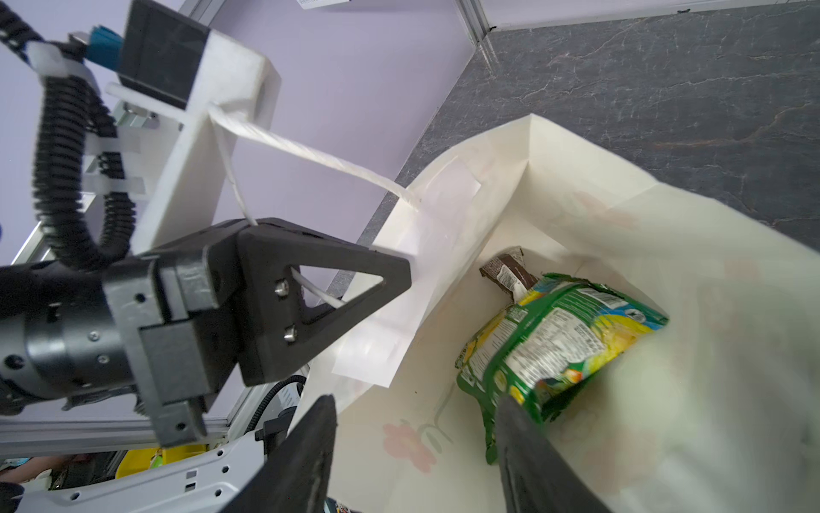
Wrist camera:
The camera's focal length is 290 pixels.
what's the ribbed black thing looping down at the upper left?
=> Corrugated cable conduit
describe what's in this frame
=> A wrist camera view looks into an open white bag with faint flower prints, holding a shiny green snack packet and a small brown wrapped item, with a black robot arm and gripper at the left.
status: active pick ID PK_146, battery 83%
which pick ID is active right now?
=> The active pick ID is PK_146.
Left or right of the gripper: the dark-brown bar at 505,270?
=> right
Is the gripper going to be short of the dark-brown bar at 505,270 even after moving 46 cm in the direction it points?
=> no
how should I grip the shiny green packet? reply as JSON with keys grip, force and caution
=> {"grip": "pinch a raised fold or edge of the packet", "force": "light", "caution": "avoid crushing the contents or catching the bag wall"}
